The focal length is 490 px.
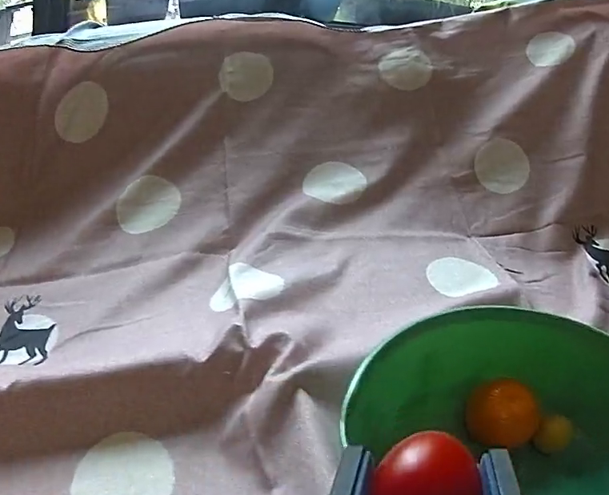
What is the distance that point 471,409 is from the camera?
0.267 m

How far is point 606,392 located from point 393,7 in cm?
129.6

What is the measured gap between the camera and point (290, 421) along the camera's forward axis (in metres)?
0.262

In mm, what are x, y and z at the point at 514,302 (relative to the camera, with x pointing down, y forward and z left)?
(45, 398, -182)

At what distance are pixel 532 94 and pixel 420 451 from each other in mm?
567

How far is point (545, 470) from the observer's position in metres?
0.251

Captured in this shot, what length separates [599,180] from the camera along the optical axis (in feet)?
1.666

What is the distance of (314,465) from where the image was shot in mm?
228

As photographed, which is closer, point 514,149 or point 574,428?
point 574,428

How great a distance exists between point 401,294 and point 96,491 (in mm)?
284

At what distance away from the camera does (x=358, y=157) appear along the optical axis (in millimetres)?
557

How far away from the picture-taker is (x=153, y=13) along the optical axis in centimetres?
117.3

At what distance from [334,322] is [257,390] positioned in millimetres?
103

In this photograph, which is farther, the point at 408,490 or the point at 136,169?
the point at 136,169

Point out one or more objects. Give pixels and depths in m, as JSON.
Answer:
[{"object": "red tomato", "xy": [425, 488], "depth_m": 0.099}, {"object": "green bowl", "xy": [431, 330], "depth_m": 0.264}]

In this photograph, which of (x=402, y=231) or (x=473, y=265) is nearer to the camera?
(x=473, y=265)

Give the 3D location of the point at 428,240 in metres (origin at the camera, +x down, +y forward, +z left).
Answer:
(-0.008, 0.490, -0.125)

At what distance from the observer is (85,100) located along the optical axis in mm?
526
